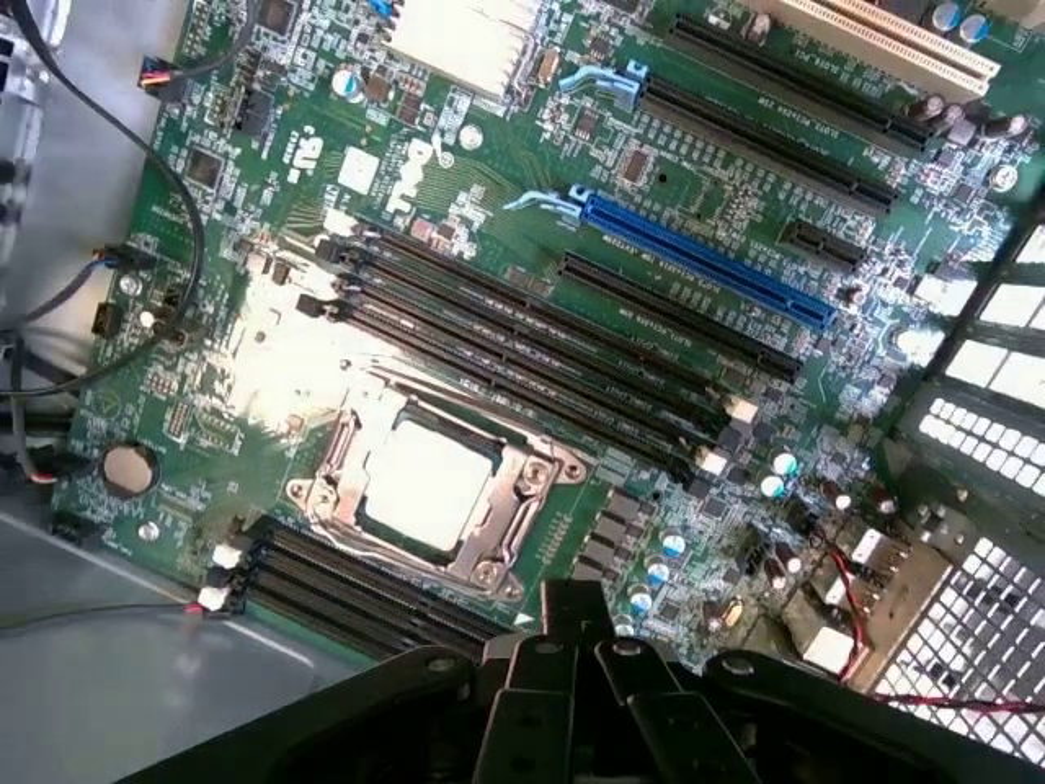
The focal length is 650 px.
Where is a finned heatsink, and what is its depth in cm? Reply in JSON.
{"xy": [477, 41], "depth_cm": 20.3}
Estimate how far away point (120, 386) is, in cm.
25.2
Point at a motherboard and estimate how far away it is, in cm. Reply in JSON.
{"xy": [582, 289], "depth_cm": 22.6}
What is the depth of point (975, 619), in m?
0.183
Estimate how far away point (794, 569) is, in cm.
22.7
